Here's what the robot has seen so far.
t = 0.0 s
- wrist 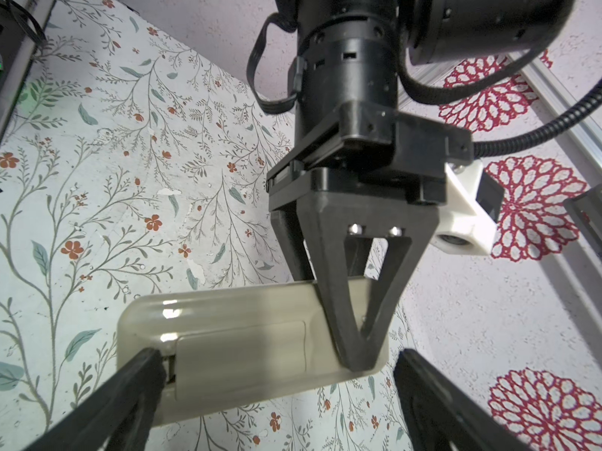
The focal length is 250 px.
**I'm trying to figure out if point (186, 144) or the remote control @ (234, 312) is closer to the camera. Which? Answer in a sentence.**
Between point (186, 144) and the remote control @ (234, 312), the lens is nearest to the remote control @ (234, 312).

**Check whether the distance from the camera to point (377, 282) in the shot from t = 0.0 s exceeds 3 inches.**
yes

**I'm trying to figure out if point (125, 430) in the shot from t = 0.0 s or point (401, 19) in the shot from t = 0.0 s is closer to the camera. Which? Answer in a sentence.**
In the comparison between point (125, 430) in the shot from t = 0.0 s and point (401, 19) in the shot from t = 0.0 s, the closer to the camera is point (125, 430) in the shot from t = 0.0 s.

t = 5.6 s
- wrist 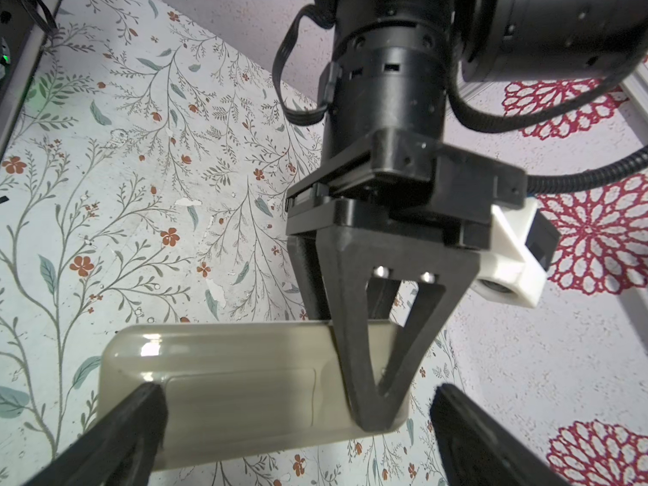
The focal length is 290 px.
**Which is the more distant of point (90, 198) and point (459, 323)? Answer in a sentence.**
Between point (90, 198) and point (459, 323), the object deeper in the scene is point (459, 323).

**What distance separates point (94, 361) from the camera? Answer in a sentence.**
Point (94, 361) lies at roughly 8.2 inches from the camera.

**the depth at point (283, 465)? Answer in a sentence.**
In camera coordinates, point (283, 465) has a depth of 11.3 inches.

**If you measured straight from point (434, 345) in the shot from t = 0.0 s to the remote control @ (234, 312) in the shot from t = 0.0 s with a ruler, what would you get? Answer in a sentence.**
The vector from point (434, 345) in the shot from t = 0.0 s to the remote control @ (234, 312) in the shot from t = 0.0 s has a length of 26.2 inches.

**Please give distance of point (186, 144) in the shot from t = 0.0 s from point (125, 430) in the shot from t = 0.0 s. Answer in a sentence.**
Point (186, 144) in the shot from t = 0.0 s and point (125, 430) in the shot from t = 0.0 s are 13.8 inches apart.

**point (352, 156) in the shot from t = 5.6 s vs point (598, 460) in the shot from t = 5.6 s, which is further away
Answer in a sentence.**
Looking at point (352, 156) in the shot from t = 5.6 s and point (598, 460) in the shot from t = 5.6 s, the one further back is point (598, 460) in the shot from t = 5.6 s.

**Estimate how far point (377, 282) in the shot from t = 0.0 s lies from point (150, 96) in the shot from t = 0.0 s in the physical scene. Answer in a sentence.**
Measured point to point, point (150, 96) in the shot from t = 0.0 s and point (377, 282) in the shot from t = 0.0 s are 15.3 inches apart.

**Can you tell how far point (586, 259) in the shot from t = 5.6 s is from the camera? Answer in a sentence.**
From where the picture was taken, point (586, 259) in the shot from t = 5.6 s is about 21.8 inches away.

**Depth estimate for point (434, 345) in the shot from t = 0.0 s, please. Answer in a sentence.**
The photo places point (434, 345) in the shot from t = 0.0 s at a depth of 24.8 inches.

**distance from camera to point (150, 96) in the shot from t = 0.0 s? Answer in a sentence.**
Measured from the camera, point (150, 96) in the shot from t = 0.0 s is 13.5 inches away.

